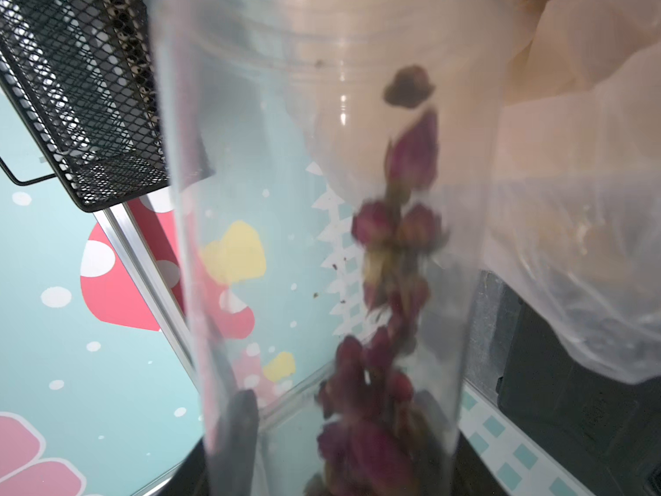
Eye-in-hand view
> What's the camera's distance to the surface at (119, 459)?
approx. 0.49 m
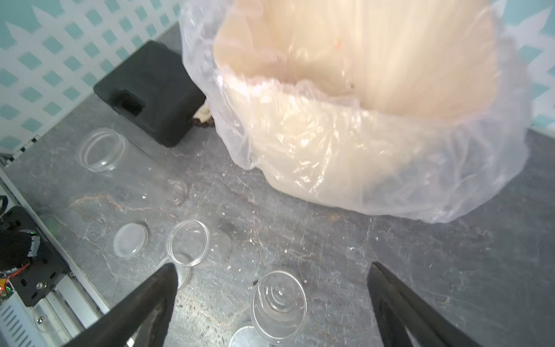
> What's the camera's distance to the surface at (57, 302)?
approx. 0.33 m
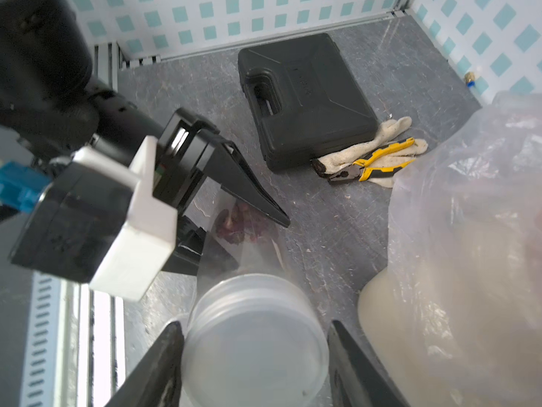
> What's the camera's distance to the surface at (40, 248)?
approx. 0.08 m
